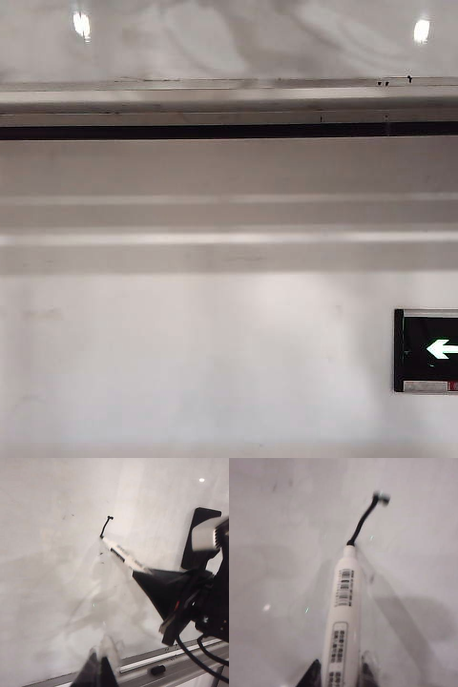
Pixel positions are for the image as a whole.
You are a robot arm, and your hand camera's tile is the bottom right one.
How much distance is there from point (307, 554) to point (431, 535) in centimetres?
8.1

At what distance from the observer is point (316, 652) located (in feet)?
0.63

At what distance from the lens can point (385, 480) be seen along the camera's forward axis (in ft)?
0.45

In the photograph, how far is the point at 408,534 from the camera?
0.14m

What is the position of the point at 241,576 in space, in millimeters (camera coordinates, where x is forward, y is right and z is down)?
(198, -78, 3)

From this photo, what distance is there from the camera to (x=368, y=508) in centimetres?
14.5

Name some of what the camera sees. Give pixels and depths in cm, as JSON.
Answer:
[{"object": "short black stroke", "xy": [359, 525], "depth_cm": 15.0}, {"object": "whiteboard", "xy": [248, 525], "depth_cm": 18.2}, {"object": "marker", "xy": [340, 630], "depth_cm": 10.2}]

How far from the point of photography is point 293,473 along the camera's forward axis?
0.517ft

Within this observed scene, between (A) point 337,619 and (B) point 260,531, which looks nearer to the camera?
(A) point 337,619

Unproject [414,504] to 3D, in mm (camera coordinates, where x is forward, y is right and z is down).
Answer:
(134, 39, -37)

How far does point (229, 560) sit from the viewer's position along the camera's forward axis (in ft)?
0.65

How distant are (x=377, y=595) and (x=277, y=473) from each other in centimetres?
10.0

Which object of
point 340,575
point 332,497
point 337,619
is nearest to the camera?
point 337,619

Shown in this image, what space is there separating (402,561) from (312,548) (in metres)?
0.06

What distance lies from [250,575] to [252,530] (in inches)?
1.36

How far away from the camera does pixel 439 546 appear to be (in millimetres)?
135

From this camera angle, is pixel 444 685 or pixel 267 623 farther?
pixel 267 623

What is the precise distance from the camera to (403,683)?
0.17 meters
